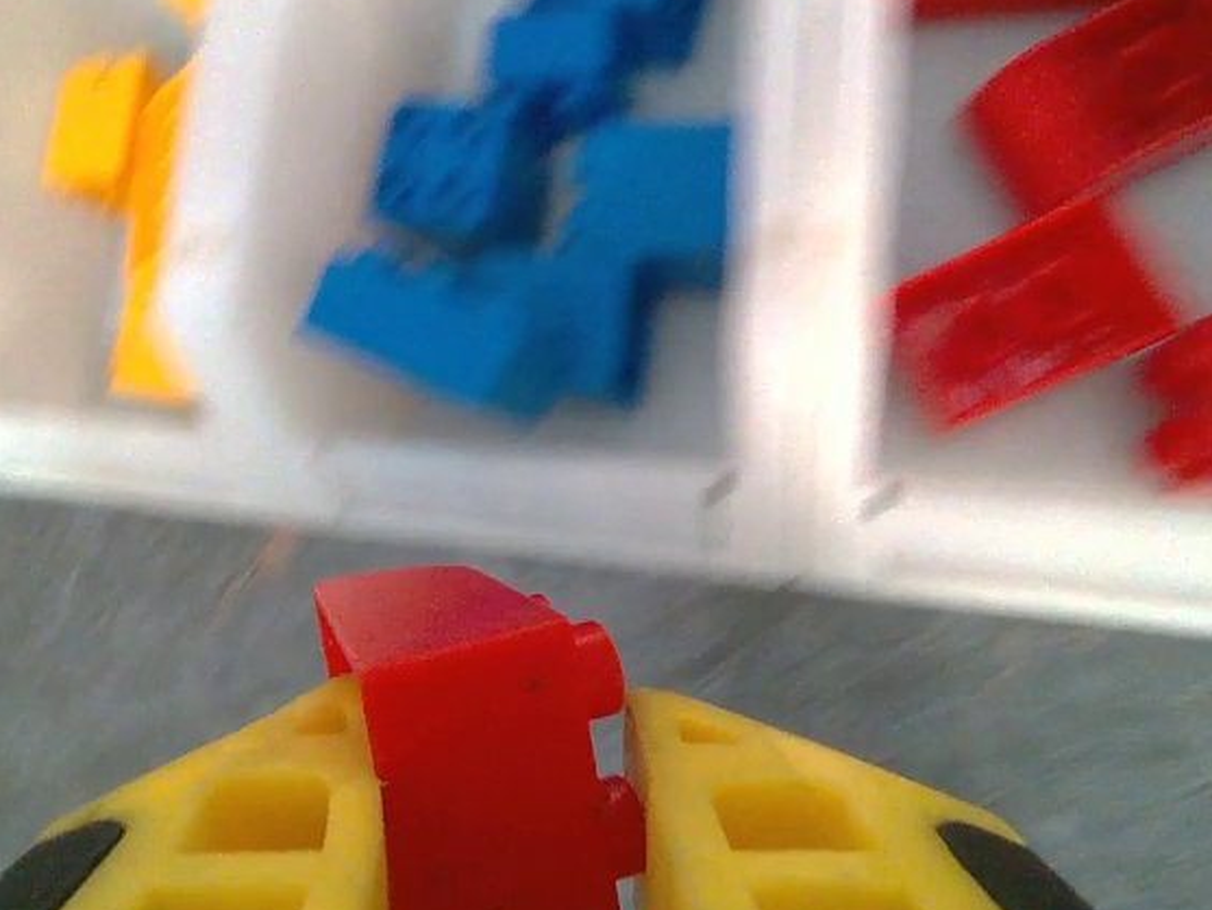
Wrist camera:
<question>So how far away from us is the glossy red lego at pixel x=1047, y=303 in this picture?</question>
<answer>Its depth is about 17.2cm.</answer>
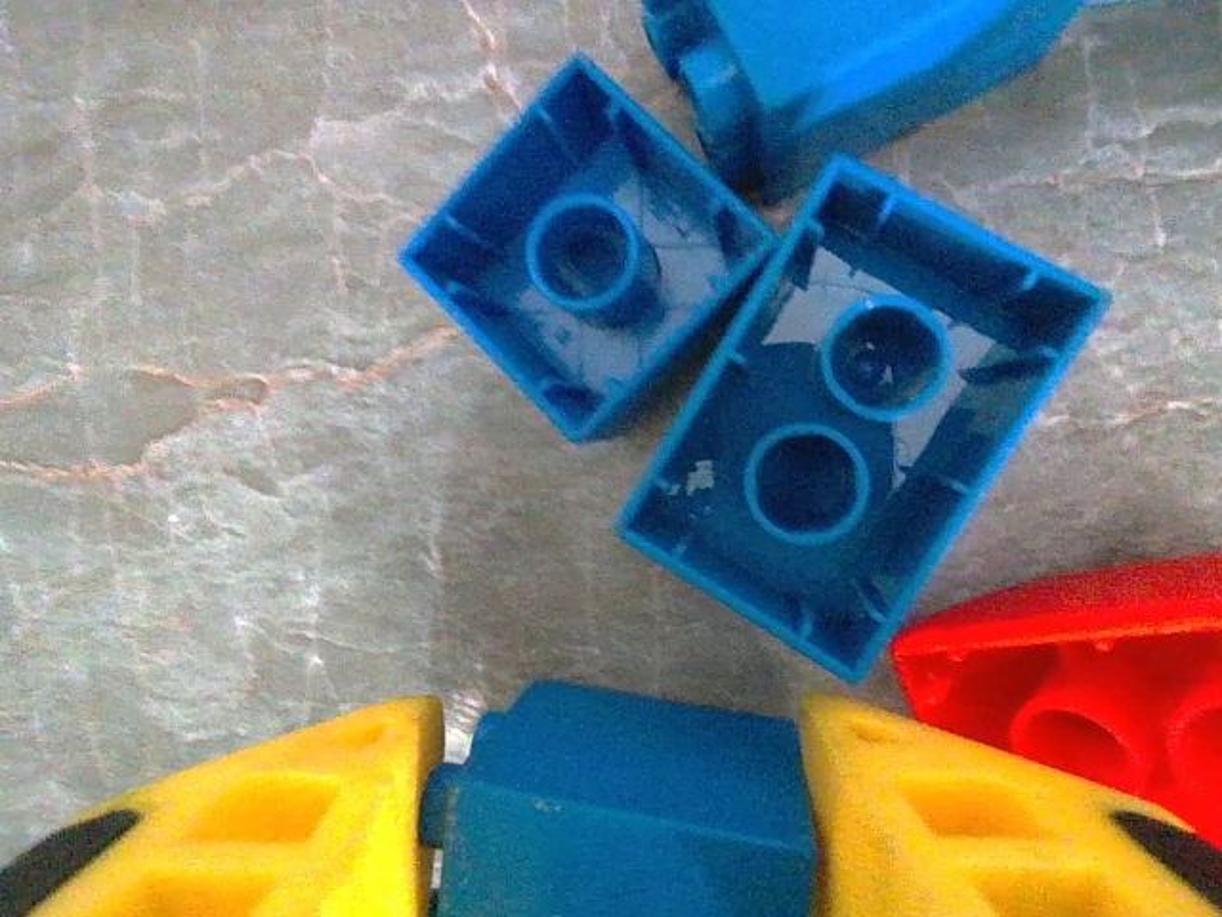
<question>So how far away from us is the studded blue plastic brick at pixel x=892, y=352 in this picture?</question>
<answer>Its depth is about 8.5cm.</answer>
